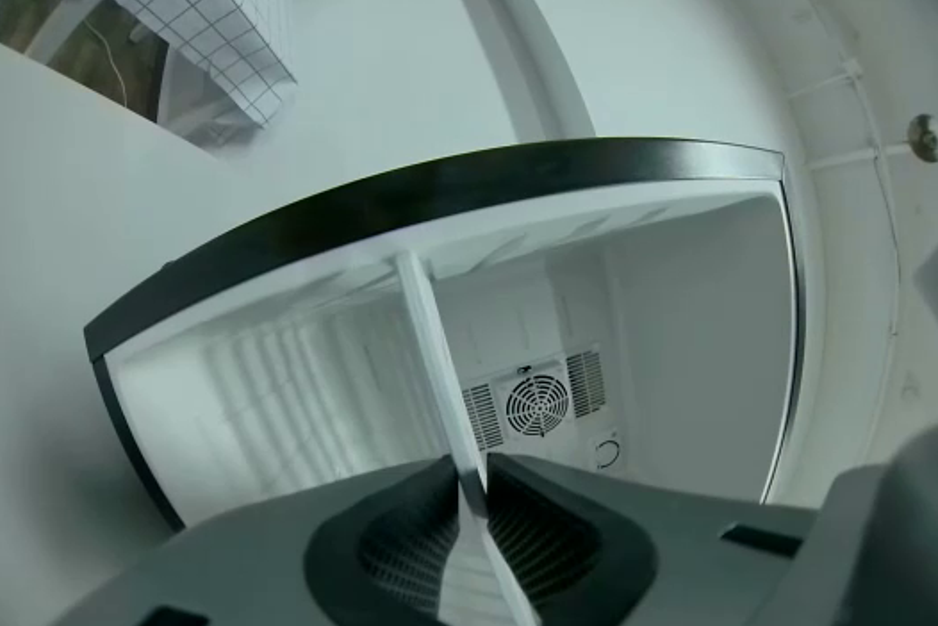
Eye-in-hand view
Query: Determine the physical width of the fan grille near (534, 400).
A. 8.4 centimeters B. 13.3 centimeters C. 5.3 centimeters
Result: A
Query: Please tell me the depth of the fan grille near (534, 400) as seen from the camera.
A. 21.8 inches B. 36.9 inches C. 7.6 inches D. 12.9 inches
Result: D
